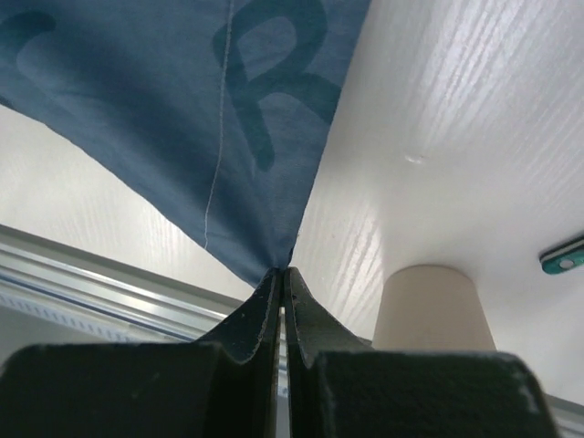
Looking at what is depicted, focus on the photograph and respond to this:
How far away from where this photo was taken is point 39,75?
7.02 inches

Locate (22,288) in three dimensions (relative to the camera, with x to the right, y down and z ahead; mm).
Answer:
(-287, 71, 376)

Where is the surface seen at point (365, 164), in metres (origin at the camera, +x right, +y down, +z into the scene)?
(0.038, -0.029, 0.184)

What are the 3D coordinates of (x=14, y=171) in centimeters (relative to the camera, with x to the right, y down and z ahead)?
(-20.0, -3.7, 25.4)

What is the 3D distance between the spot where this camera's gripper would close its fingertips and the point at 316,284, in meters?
0.120

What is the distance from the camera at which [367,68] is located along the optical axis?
5.98 inches

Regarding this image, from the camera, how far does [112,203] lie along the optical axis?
254 mm

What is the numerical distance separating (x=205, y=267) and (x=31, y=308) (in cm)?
27.2

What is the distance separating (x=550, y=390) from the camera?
0.949 ft

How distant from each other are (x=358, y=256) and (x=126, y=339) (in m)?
0.310

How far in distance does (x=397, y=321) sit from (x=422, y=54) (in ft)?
0.448

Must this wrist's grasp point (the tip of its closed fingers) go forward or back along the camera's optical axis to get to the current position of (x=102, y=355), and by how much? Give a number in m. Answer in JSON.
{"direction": "back", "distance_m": 0.116}

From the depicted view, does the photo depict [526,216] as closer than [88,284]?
Yes

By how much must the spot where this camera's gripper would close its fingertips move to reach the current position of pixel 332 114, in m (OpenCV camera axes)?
(0.023, -0.071, 0.018)

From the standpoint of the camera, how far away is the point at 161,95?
0.180 meters

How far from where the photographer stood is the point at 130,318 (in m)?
0.369

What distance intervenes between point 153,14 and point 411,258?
0.190m

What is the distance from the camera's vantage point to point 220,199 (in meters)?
0.202

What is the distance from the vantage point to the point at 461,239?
8.01 inches

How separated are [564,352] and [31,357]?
322mm

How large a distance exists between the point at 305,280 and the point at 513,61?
0.597 ft

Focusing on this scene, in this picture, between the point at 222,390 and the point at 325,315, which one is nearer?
the point at 222,390

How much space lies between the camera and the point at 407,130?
0.166 m

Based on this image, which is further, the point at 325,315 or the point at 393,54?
the point at 393,54

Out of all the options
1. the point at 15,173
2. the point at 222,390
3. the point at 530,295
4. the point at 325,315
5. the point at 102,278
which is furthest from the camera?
the point at 102,278

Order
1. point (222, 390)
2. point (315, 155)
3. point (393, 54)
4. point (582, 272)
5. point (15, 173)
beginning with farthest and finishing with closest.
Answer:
point (15, 173), point (582, 272), point (315, 155), point (393, 54), point (222, 390)

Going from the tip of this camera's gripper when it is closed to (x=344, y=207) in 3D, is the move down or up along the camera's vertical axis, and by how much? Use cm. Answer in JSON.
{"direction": "up", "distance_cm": 2.9}
